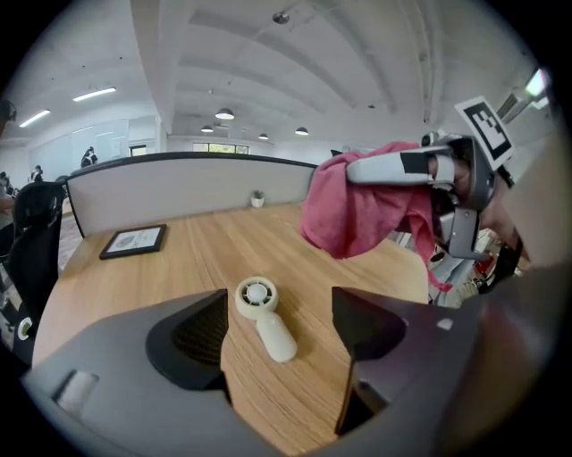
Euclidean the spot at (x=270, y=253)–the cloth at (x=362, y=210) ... 30 cm
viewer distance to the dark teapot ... not found
